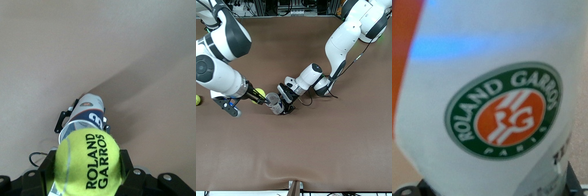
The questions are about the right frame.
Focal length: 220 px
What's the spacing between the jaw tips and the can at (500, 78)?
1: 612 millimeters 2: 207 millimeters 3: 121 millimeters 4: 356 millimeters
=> 3
